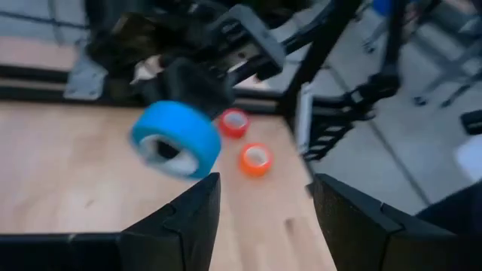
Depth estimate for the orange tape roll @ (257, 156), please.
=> Around 46.0 cm.
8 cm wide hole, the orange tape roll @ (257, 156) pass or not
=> Yes.
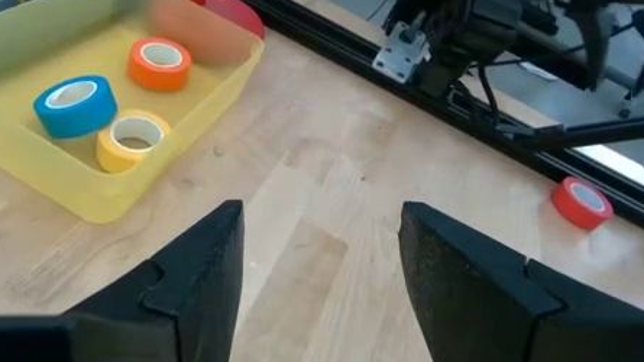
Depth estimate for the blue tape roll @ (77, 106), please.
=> Around 36.6 cm.
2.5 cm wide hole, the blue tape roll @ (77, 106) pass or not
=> No.
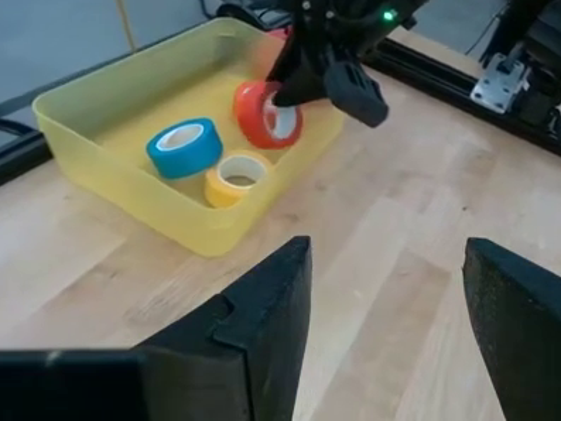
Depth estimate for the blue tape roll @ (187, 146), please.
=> Around 38.2 cm.
